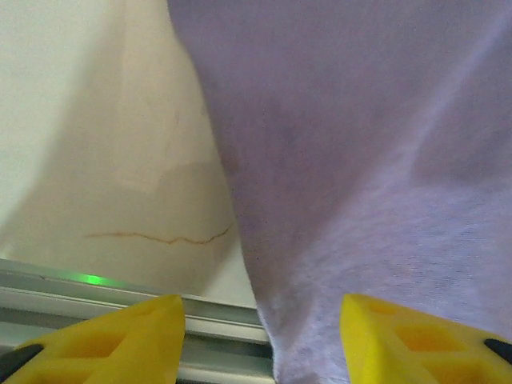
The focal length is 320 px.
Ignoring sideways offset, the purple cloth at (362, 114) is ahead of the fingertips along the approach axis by 0.029m.
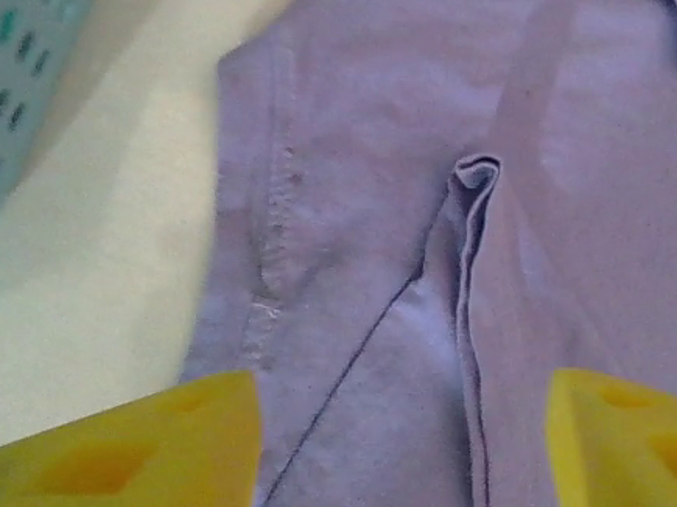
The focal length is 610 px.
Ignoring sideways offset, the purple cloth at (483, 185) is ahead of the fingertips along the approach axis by 0.116m.
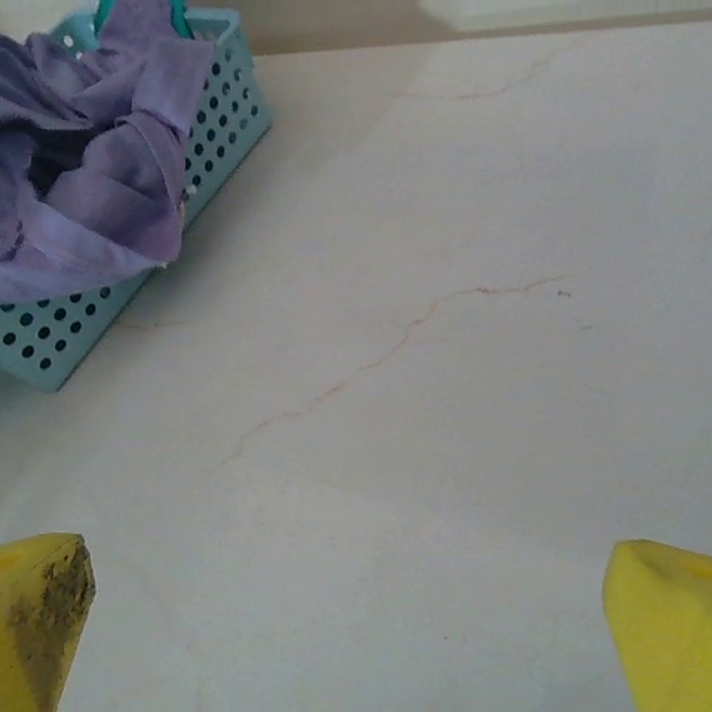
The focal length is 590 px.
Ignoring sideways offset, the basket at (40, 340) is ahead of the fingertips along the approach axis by 0.252m.
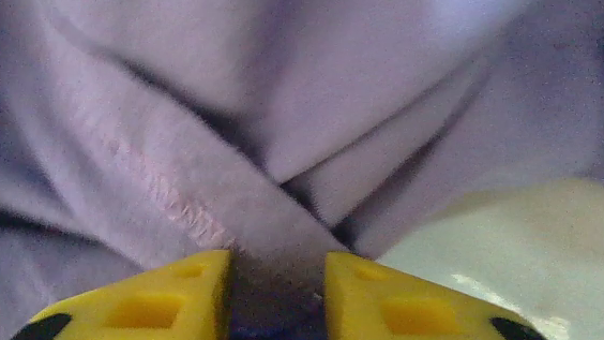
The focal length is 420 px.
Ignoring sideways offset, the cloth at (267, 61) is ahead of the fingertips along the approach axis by 0.024m.
